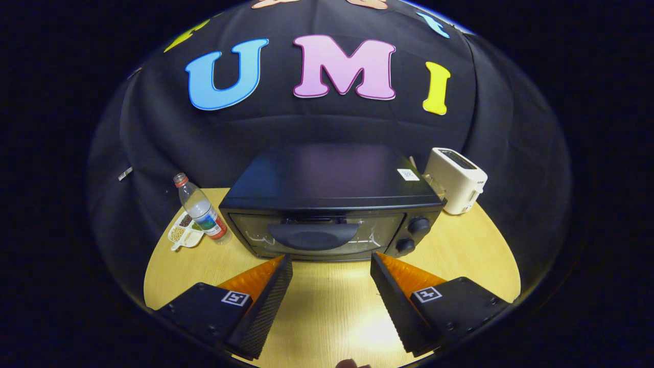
Please tell me the depth of the broad dark handle at column 312, row 236 as seen from the camera.
Somewhere near 191 mm.
Please tell me the depth of the white toaster at column 457, row 187 as seen from the camera.
Somewhere near 374 mm.
Please tell me the depth of point column 335, row 82 as seen from the camera.
Somewhere near 462 mm.
Please tell me the depth of point column 434, row 204 as seen from the camera.
Somewhere near 197 mm.
Please tell me the depth of the toaster oven at column 332, row 205 as seen from the camera.
Somewhere near 199 mm.
